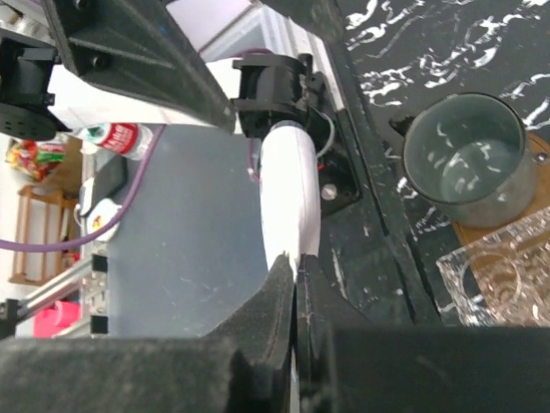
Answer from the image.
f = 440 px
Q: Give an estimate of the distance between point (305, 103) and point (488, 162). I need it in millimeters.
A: Approximately 185 millimeters
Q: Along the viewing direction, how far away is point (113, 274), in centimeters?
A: Approximately 77.0 centimeters
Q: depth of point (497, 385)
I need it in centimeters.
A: Approximately 3.0 centimeters
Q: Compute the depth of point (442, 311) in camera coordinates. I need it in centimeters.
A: Approximately 39.9 centimeters
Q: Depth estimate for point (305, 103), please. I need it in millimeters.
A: Approximately 439 millimeters
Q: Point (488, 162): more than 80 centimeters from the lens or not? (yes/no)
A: No
